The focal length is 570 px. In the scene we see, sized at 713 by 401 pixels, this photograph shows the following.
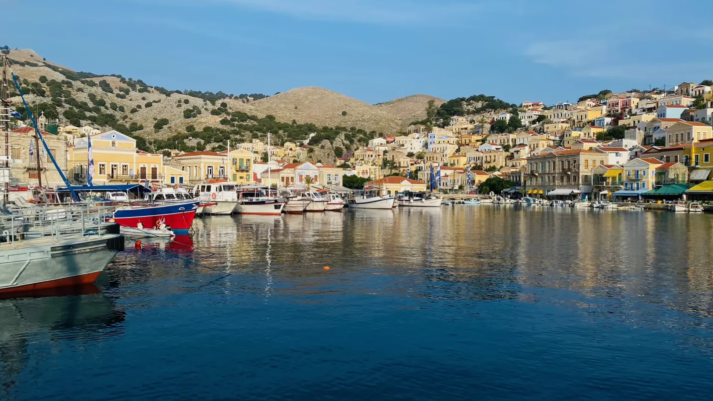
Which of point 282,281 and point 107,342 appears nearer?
point 107,342

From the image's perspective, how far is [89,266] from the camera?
1582 centimetres

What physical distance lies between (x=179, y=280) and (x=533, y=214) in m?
50.9

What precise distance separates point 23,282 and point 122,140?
4591cm

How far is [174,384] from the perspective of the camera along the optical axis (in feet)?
30.6

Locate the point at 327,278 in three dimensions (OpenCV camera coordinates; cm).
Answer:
(-94, 256, 1852)

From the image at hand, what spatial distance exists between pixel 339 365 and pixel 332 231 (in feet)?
86.8

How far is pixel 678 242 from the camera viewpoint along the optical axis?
31.0m

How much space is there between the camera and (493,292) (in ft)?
54.1

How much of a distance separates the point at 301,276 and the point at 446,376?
9.81 m

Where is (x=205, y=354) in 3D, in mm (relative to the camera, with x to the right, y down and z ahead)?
(-2847, 2924, 10716)

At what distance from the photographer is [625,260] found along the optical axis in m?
23.6

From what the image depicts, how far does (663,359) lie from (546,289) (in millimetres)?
6393

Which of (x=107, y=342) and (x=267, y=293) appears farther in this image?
(x=267, y=293)

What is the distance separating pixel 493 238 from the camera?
32747 millimetres

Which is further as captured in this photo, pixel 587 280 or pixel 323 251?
pixel 323 251

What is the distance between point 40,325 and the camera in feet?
40.9

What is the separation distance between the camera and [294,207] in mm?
59107

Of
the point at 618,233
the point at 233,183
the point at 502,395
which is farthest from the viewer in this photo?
the point at 233,183

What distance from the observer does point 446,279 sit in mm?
18601

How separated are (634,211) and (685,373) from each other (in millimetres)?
68425

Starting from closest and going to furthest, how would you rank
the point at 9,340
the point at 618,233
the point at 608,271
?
the point at 9,340, the point at 608,271, the point at 618,233

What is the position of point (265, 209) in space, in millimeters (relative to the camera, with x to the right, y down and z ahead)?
(-8694, 894, 54425)
